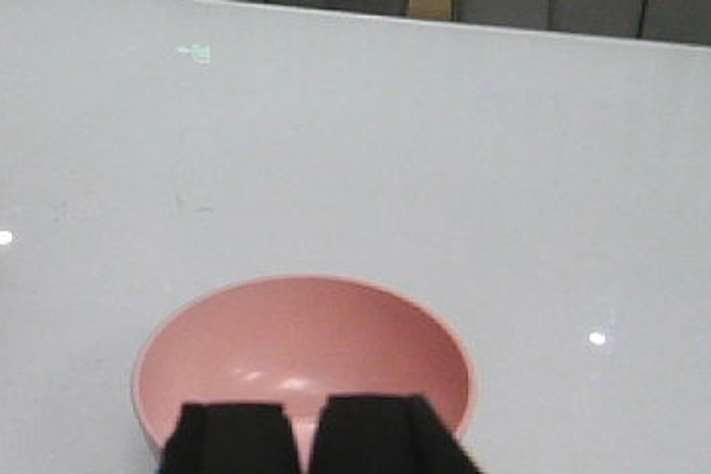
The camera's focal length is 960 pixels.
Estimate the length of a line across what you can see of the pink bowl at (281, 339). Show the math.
Actual size ≈ 13.1 cm
Edge pixels: (136, 370), (469, 370)
Size in pixels = 469 - 136 = 333 px
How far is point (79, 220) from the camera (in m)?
0.592
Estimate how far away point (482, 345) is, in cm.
48.4
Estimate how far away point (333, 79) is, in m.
0.787
